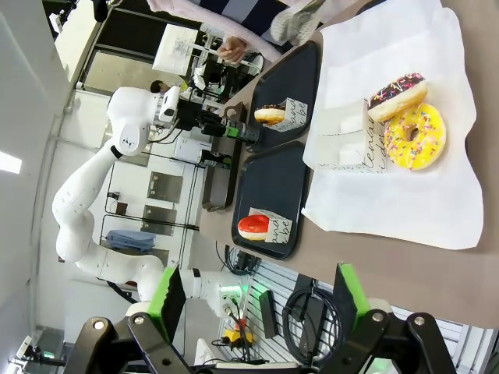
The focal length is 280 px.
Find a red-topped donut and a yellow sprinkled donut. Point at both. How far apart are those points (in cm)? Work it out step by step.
Red-topped donut: at (253, 226), depth: about 59.4 cm
Yellow sprinkled donut: at (419, 124), depth: about 30.2 cm
Difference across the image: about 25.8 cm
Depth difference = 59.4 - 30.2 = 29.2 cm
Total distance = sqrt(difference across the image^2 + depth difference^2) = sqrt(25.8^2 + 29.2^2) = 39.0 cm
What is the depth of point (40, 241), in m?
3.38
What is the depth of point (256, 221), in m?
0.60
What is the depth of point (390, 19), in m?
0.38
